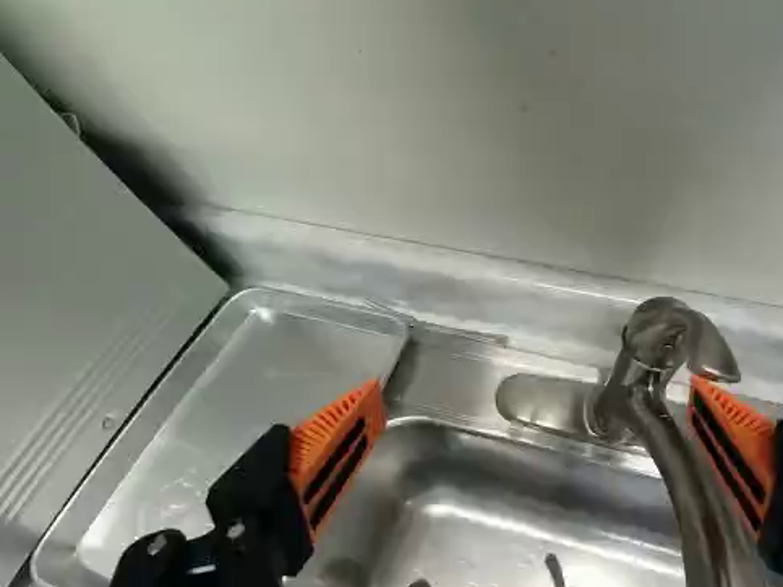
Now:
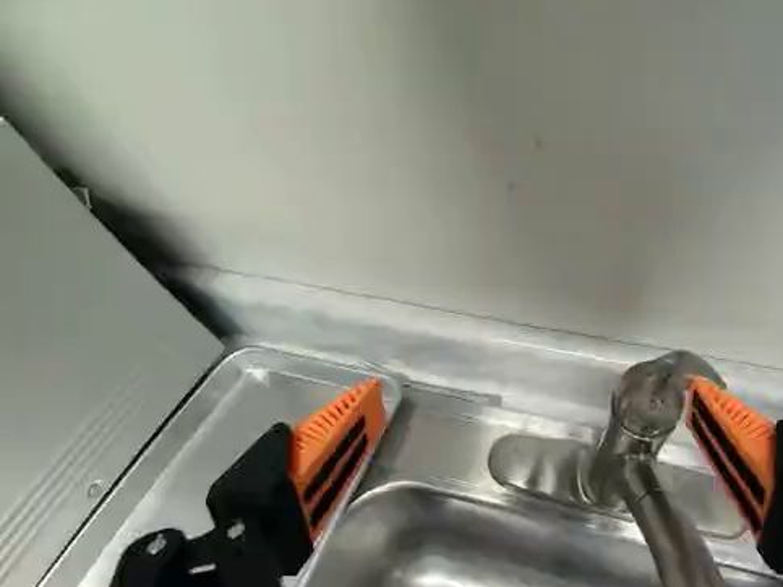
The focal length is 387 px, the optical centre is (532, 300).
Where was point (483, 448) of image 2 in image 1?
[491, 385]
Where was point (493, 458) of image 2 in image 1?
[500, 395]
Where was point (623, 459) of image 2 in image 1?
[631, 391]
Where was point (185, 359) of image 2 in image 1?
[192, 296]
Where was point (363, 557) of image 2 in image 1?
[375, 489]
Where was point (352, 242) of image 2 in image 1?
[355, 174]
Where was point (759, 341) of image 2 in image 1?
[772, 279]
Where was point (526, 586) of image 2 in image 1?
[530, 515]
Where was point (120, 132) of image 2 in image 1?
[108, 53]
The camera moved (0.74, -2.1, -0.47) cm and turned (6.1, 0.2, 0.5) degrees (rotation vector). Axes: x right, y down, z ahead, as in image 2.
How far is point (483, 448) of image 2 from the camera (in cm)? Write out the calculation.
Same point in image 1: (491, 385)
Lens distortion: small
Without the rotation = (491, 385) rotated by (-6.1, -0.2, -0.5) degrees = (489, 430)
Disparity in y = 430 − 448 = -18 px
Pixels from centre = 430 − 300 = 130 px
Depth = (focal length × move down − pixels from centre × move ahead) ÷ disparity = (387 × (-2.1) − 130 × (-0.47)) ÷ (-18) = (-812.7 − (-61.1)) ÷ (-18) = -751.6 ÷ (-18) = 41.8 cm
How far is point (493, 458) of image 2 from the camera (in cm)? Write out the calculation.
Same point in image 1: (500, 395)
Lens distortion: small
Without the rotation = (500, 395) rotated by (-6.1, -0.2, -0.5) degrees = (499, 440)
Disparity in y = 440 − 458 = -18 px
Pixels from centre = 440 − 300 = 140 px
Depth = (focal length × move down − pixels from centre × move ahead) ÷ disparity = (387 × (-2.1) − 140 × (-0.47)) ÷ (-18) = (-812.7 − (-65.8)) ÷ (-18) = -746.9 ÷ (-18) = 41.5 cm
